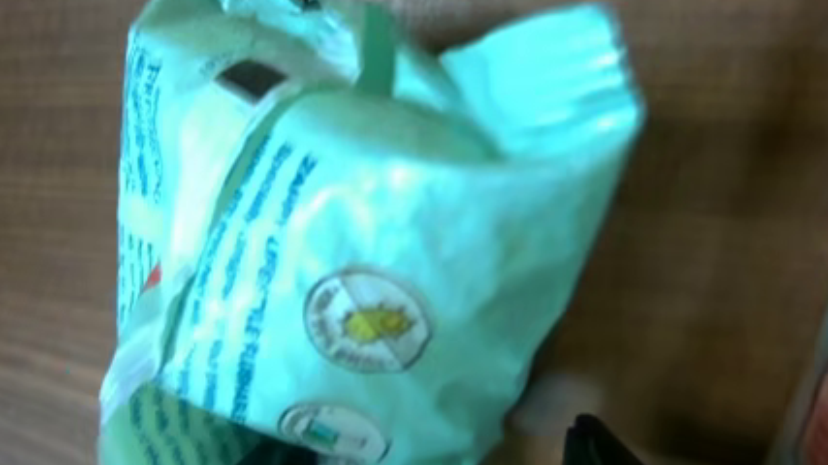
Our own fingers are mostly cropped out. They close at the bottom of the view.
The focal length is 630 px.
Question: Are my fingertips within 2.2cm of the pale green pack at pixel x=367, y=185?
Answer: Nope.

